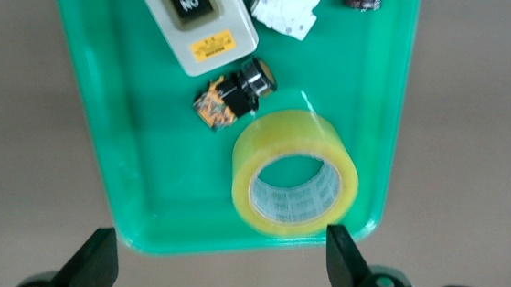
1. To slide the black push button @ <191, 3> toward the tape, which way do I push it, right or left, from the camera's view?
Right.
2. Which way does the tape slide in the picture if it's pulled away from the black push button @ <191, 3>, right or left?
Right.
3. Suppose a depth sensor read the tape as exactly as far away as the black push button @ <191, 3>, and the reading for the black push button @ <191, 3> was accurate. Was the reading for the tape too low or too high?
Too low.
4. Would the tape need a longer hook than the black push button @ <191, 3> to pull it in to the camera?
Yes.
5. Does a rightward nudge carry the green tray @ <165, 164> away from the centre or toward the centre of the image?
Toward the centre.
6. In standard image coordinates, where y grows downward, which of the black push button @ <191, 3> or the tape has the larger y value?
The tape.
